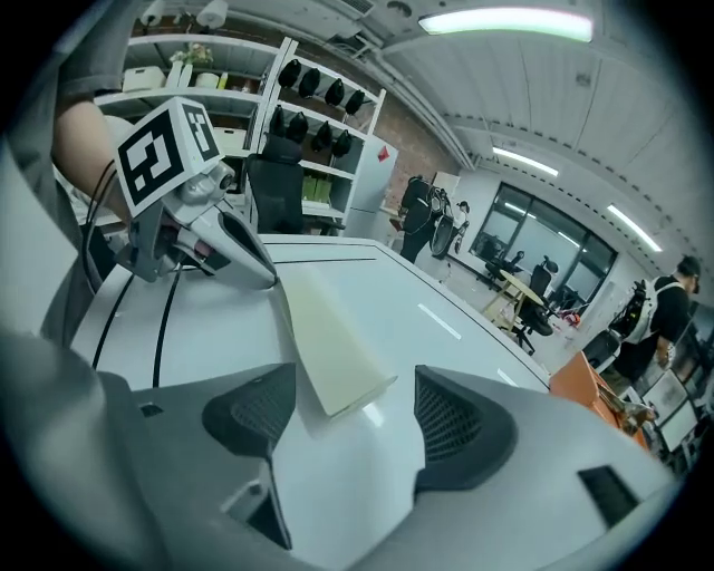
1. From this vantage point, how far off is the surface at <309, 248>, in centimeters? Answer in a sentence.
I'd say 33 centimeters.
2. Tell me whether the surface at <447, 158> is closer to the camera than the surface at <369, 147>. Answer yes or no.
no
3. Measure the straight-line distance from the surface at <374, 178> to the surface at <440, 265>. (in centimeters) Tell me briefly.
About 264 centimeters apart.
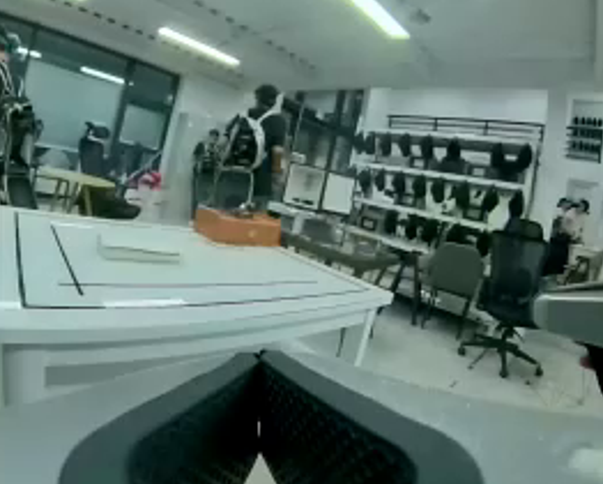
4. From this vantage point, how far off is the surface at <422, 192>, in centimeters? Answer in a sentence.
I'd say 356 centimeters.
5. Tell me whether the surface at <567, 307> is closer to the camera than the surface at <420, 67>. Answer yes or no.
yes
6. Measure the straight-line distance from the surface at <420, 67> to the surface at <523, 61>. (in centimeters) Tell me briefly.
About 127 centimeters apart.
